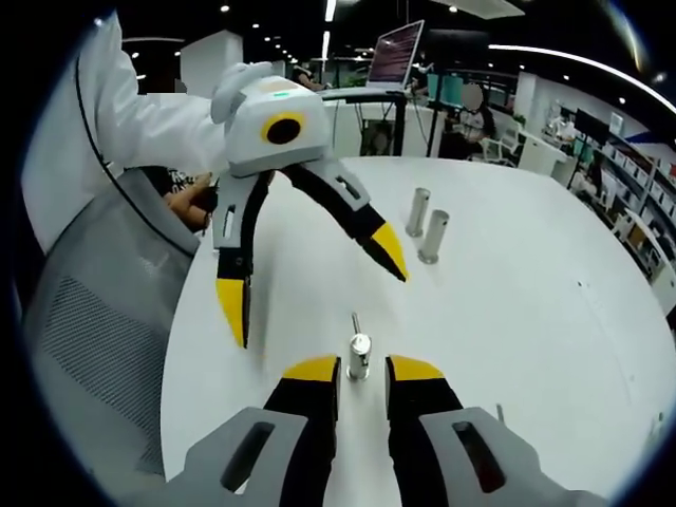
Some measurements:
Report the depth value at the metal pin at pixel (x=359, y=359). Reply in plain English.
From where the picture was taken, the metal pin at pixel (x=359, y=359) is about 13.0 cm away.
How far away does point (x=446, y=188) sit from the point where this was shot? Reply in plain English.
In this image, the depth of point (x=446, y=188) is roughly 41.3 cm.
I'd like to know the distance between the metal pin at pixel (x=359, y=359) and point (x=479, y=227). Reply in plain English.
Going straight from the metal pin at pixel (x=359, y=359) to point (x=479, y=227) covers 29.8 cm.
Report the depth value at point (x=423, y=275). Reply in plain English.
Along the camera's viewing axis, point (x=423, y=275) is 24.7 cm out.
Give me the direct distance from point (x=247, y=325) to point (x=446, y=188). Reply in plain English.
The segment joining point (x=247, y=325) and point (x=446, y=188) has a length of 42.4 cm.
